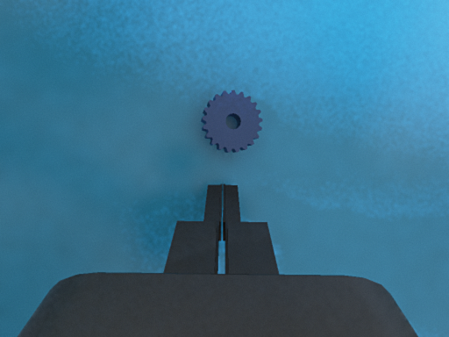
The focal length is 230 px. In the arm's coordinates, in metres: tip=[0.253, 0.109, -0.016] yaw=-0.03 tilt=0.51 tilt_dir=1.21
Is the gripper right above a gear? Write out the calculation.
Gear: at (242, 118)
Spot straight below the gripper: (221, 191)
Offset right in the image: about 0.009 m
Offset up in the image: about 0.041 m
Image right, in the arm's axes = (cos(yaw), sin(yaw)) = (cos(-0.03), sin(-0.03)) = (1.000, -0.030)
Image up, in the arm's axes = (-sin(yaw), cos(yaw)) = (0.030, 1.000)
Move = offset right * image right + offset up * image up = 0.009 * (1.000, -0.030) + 0.041 * (0.030, 1.000) = (0.010, 0.041) m
Goal = tip + move = (0.253, 0.109) + (0.010, 0.041) = (0.263, 0.150) m
Length of the move = sqrt(0.010^2 + 0.041^2) = 0.042 m
Lined up (within 0.02 m)? 0.042 >= 0.02, so no
